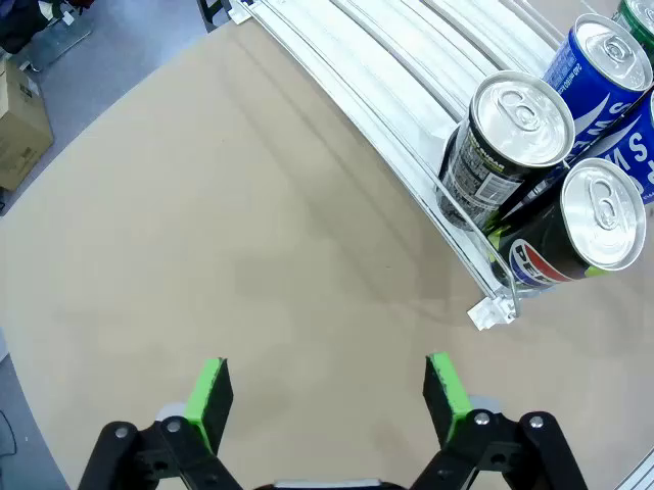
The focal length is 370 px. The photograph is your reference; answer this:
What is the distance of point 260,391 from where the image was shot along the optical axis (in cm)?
25.6

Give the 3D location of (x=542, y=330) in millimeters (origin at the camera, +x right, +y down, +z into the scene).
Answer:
(160, 62, 240)

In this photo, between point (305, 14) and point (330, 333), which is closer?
point (330, 333)

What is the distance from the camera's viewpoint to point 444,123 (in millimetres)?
271

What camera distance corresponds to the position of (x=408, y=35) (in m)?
0.290

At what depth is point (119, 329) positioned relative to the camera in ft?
0.911

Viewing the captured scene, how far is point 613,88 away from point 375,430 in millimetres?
260

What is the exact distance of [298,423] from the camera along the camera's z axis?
249 mm

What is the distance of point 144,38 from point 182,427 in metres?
1.985

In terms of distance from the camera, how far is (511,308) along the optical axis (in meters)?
0.236

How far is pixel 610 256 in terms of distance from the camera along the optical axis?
0.128 m

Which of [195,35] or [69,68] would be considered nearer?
[195,35]

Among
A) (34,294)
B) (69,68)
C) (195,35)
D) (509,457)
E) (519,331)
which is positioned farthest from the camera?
(69,68)

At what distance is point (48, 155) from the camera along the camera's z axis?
1.408 meters

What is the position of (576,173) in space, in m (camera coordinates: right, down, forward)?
(0.109, -0.033, 0.134)

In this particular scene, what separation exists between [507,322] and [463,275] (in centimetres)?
4.9

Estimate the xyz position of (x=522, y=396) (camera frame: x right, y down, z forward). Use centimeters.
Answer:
(14.4, 11.2, 23.3)

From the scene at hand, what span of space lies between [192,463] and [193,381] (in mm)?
201

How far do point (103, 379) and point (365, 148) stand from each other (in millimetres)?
302

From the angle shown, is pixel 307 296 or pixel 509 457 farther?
pixel 307 296

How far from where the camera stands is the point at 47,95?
4.956 feet

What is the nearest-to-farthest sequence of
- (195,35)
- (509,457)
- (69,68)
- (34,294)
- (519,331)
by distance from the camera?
(509,457), (519,331), (34,294), (195,35), (69,68)

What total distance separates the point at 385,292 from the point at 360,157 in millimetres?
105
